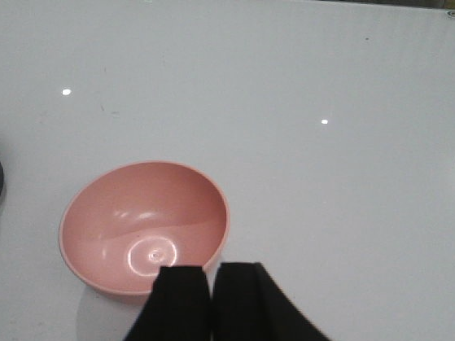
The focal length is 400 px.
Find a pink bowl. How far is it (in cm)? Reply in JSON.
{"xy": [147, 216], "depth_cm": 37.3}
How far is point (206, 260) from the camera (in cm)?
32.3
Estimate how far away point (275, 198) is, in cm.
40.8
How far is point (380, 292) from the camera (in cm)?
33.4
